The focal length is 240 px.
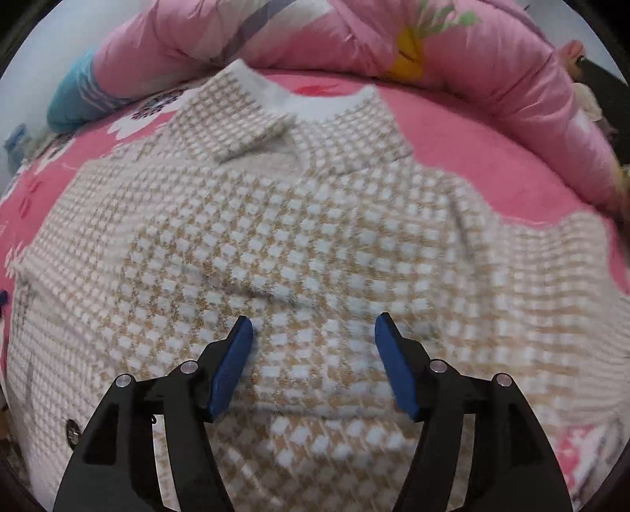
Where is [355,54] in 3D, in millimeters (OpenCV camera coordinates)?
(64, -304, 256)

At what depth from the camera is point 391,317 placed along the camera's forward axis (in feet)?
0.371

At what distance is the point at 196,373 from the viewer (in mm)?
68

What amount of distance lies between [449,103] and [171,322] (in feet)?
1.429

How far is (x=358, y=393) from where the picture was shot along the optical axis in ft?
0.300

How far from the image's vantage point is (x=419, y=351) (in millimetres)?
83

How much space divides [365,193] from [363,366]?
0.336ft

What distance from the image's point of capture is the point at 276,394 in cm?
9.2

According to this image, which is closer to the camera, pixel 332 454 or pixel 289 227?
pixel 332 454

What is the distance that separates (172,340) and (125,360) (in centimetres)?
3.4

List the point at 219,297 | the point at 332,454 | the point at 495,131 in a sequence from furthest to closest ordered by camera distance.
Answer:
the point at 495,131, the point at 219,297, the point at 332,454

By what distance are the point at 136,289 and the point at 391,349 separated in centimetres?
13.7

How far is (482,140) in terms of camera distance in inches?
9.03

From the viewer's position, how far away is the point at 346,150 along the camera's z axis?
0.167m

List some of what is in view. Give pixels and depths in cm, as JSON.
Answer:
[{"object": "checked beige-and-white sweater", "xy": [299, 220], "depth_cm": 13.8}, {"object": "bedspread", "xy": [472, 129], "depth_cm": 24.1}]

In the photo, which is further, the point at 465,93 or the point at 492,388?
the point at 465,93

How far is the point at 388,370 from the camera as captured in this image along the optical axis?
90mm

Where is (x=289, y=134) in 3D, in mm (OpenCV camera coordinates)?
(-18, -104, 182)
